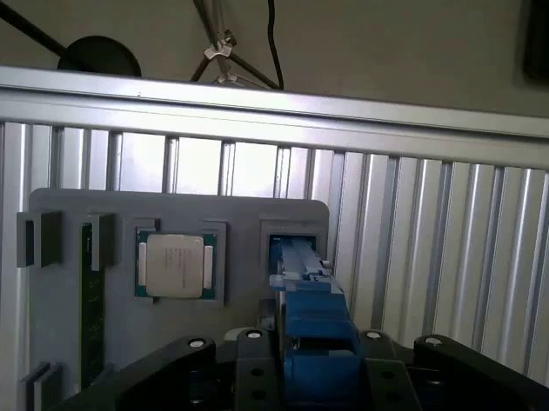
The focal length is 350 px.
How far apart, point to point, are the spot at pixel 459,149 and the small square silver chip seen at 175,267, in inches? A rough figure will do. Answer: 9 inches
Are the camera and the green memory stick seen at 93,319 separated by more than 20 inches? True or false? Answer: false
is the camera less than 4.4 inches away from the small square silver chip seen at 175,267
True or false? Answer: false
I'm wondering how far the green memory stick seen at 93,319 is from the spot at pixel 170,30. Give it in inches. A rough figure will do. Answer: 41 inches
